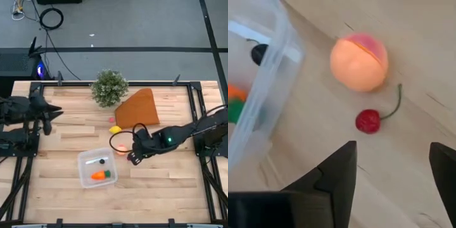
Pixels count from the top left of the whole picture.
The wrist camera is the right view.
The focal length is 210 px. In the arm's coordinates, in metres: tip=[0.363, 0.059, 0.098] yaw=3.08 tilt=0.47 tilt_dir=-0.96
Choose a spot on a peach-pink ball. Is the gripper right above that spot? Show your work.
Peach-pink ball: pixel (358, 63)
Spot straight below the gripper: (412, 134)
Gap right in the picture ≈ -0.040 m
Gap up in the picture ≈ 0.064 m
Picture right, in the arm's axes = (cos(yaw), sin(yaw)) = (cos(3.08), sin(3.08)) = (-0.998, 0.062)
Picture up, in the arm's axes = (-sin(yaw), cos(yaw)) = (-0.062, -0.998)
Move = gap right × picture right + gap up × picture up = -0.040 × (-0.998, 0.062) + 0.064 × (-0.062, -0.998) = (0.036, -0.066) m
Target = tip + move = (0.363, 0.059) + (0.036, -0.066) = (0.399, -0.007) m
Distance to move = √(0.036² + (-0.066)²) = 0.075 m
Lined up (within 0.02 m)? 0.075 ≥ 0.02, so no
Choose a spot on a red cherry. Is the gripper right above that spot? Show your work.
Red cherry: pixel (367, 120)
Spot straight below the gripper: (412, 134)
Gap right in the picture ≈ -0.040 m
Gap up in the picture ≈ 0.015 m
Picture right, in the arm's axes = (cos(yaw), sin(yaw)) = (cos(3.08), sin(3.08)) = (-0.998, 0.062)
Picture up, in the arm's axes = (-sin(yaw), cos(yaw)) = (-0.062, -0.998)
Move = gap right × picture right + gap up × picture up = -0.040 × (-0.998, 0.062) + 0.015 × (-0.062, -0.998) = (0.039, -0.017) m
Target = tip + move = (0.363, 0.059) + (0.039, -0.017) = (0.402, 0.042) m
Distance to move = √(0.039² + (-0.017)²) = 0.043 m
Lined up (within 0.02 m)? 0.043 ≥ 0.02, so no
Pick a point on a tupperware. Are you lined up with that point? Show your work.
Tupperware: pixel (265, 83)
Spot straight below the gripper: (412, 134)
Gap right in the picture ≈ -0.113 m
Gap up in the picture ≈ 0.045 m
Picture right, in the arm's axes = (cos(yaw), sin(yaw)) = (cos(3.08), sin(3.08)) = (-0.998, 0.062)
Picture up, in the arm's axes = (-sin(yaw), cos(yaw)) = (-0.062, -0.998)
Move = gap right × picture right + gap up × picture up = -0.113 × (-0.998, 0.062) + 0.045 × (-0.062, -0.998) = (0.110, -0.052) m
Target = tip + move = (0.363, 0.059) + (0.110, -0.052) = (0.473, 0.007) m
Distance to move = √(0.110² + (-0.052)²) = 0.122 m
Lined up (within 0.02 m)? 0.122 ≥ 0.02, so no
